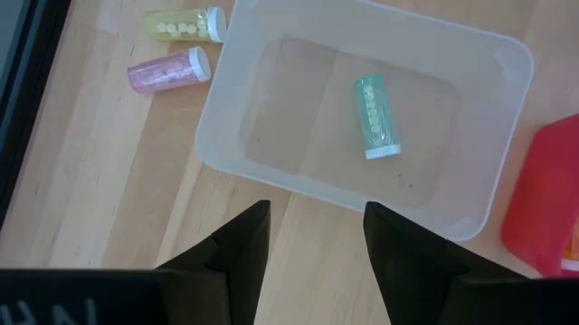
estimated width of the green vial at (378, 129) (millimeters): 23
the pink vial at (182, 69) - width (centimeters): 2.4
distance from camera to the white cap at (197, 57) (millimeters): 232
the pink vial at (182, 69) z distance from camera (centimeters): 23.4
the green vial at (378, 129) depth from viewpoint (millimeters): 220
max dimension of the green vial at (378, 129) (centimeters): 6.5
